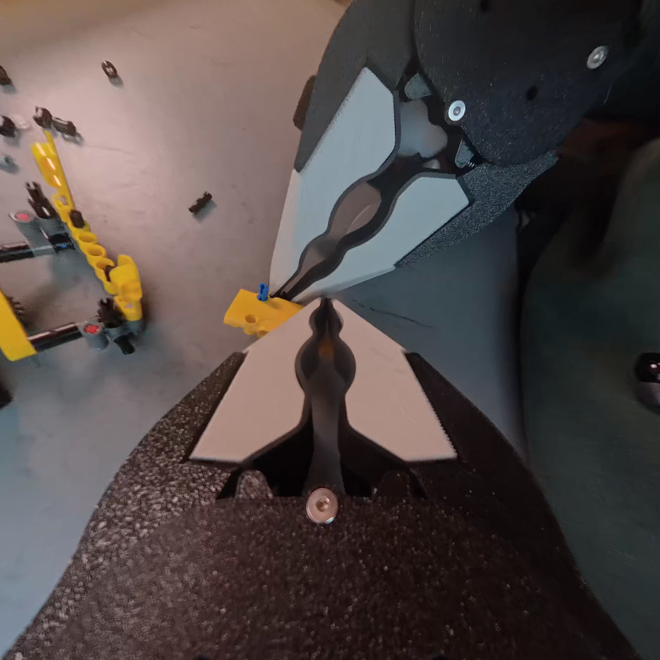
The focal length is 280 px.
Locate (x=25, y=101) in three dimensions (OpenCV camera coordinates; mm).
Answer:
(-183, -138, 167)

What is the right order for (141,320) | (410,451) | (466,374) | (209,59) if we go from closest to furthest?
(410,451) < (141,320) < (466,374) < (209,59)

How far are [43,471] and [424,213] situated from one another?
0.654 feet

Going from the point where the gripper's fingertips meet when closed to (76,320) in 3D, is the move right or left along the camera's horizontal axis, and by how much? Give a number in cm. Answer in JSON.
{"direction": "left", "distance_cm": 12.7}

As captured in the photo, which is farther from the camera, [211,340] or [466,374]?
[466,374]

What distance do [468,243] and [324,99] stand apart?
0.145 meters

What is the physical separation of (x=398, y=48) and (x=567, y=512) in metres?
0.201

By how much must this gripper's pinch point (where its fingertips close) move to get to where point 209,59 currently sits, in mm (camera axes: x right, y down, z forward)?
(-89, -184, 51)

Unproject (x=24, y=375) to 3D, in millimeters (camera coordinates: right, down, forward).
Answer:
(-142, 21, 128)

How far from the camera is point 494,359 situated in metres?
0.177

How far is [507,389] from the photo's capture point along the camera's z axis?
17.2 cm

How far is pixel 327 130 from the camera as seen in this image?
4.08 inches

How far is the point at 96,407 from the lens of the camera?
130 millimetres

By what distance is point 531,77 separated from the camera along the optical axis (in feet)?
0.301

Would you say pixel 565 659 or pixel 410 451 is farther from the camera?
pixel 410 451

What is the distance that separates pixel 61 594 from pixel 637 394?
0.636 ft

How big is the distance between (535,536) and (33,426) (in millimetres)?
186

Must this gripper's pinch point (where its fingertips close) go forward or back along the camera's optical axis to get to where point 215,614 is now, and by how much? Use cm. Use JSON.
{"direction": "back", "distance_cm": 11.3}

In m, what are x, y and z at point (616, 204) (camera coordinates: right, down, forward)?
(0.156, -0.068, 0.151)

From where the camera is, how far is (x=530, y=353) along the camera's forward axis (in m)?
0.167

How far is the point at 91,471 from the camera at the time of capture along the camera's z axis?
0.405 ft

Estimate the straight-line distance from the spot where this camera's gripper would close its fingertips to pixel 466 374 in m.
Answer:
0.095

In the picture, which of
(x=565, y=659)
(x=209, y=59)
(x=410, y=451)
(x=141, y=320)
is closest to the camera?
(x=565, y=659)

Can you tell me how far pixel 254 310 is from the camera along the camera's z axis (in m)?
0.136

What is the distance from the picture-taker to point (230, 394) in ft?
0.264

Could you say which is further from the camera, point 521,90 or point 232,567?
point 521,90

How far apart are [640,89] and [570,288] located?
11.1cm
